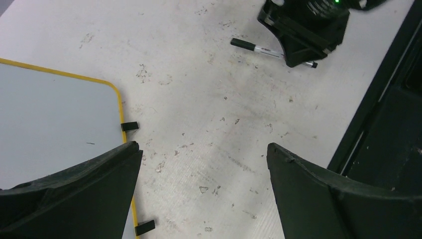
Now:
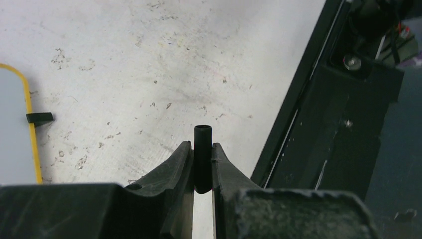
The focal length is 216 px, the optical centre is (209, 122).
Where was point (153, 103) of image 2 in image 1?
[223, 118]
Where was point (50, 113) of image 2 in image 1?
[136, 122]
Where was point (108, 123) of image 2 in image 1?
[182, 134]
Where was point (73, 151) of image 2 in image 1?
[153, 156]
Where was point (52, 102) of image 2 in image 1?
[136, 112]
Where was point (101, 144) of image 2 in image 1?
[176, 152]
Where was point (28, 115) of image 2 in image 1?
[122, 125]
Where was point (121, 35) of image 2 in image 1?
[195, 52]
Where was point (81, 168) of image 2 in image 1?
[160, 171]
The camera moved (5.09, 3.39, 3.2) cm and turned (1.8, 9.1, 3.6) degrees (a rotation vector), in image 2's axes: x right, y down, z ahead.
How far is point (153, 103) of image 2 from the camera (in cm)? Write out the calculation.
Same point in image 1: (223, 118)
Lens distortion: small
Corrected for the turn = (223, 118) rotated by (-1.8, -9.1, -3.6) degrees = (189, 125)
Shift in x = 189 - 153 = 36 px
Pixels from centre = 189 - 209 = -20 px
Depth = (focal length × move right - pixels from centre × move ahead) / shift = (216 × 5.09 - (-20) × 3.2) / 36 = (1099.44 - (-64)) / 36 = 1163.44 / 36 = 32.3 cm
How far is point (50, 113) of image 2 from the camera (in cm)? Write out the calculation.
Same point in image 1: (136, 122)
Lens distortion: small
Corrected for the turn = (136, 122) rotated by (-1.8, -9.1, -3.6) degrees = (96, 135)
Shift in x = 96 - 50 = 46 px
Pixels from centre = 96 - 209 = -113 px
Depth = (focal length × move right - pixels from centre × move ahead) / shift = (216 × 5.09 - (-113) × 3.2) / 46 = (1099.44 - (-361.6)) / 46 = 1461.04 / 46 = 31.8 cm
